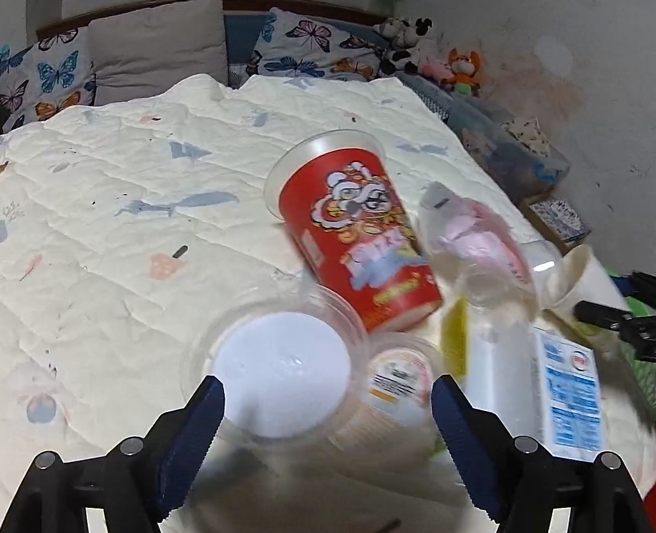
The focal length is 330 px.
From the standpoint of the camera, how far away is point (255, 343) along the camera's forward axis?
0.183 metres

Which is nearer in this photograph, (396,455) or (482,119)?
(396,455)

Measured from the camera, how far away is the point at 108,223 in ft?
0.728

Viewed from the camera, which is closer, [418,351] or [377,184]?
[418,351]

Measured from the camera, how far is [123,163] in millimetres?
275

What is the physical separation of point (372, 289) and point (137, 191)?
22.3cm

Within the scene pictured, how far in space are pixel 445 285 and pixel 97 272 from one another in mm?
261

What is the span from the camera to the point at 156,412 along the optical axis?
143mm

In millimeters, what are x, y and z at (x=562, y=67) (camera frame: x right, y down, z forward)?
(850, -756, 810)

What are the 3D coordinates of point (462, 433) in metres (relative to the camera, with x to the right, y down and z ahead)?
(0.038, 0.046, 0.079)

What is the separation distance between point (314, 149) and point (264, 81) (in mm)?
350

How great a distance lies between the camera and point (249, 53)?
48.95 inches

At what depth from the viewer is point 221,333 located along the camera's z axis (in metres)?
0.182

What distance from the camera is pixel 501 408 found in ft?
0.601

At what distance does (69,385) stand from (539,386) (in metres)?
0.272

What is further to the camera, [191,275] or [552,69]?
[552,69]

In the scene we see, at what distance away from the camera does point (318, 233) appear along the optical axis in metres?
0.183

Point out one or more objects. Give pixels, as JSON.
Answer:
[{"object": "clear plastic lid", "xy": [281, 374]}]
